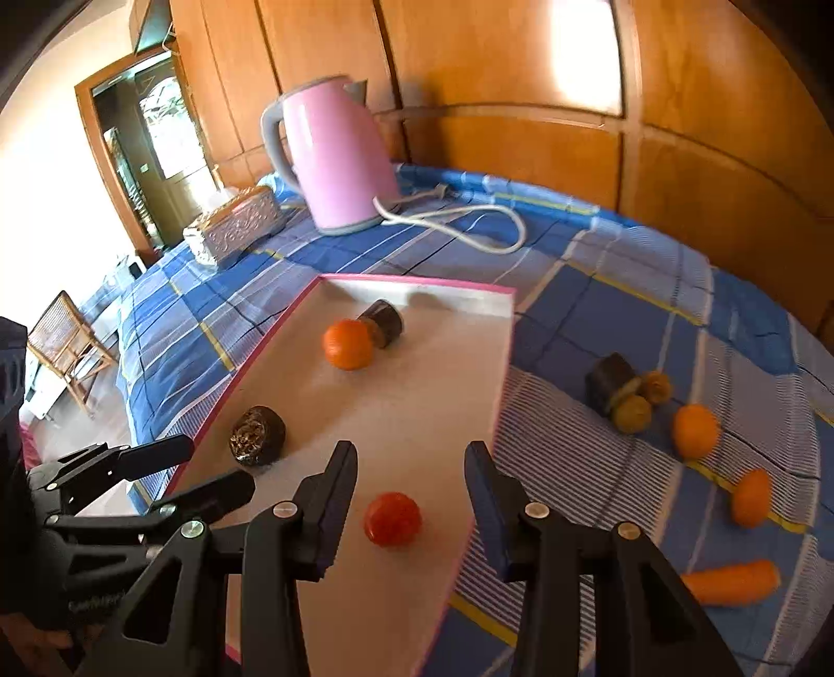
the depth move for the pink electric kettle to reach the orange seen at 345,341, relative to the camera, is closer
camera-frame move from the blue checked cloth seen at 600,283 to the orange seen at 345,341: 9.5 inches to the left, 2.6 inches down and 2.0 inches back
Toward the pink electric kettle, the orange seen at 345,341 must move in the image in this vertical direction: up.
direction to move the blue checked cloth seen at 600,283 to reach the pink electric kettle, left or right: left
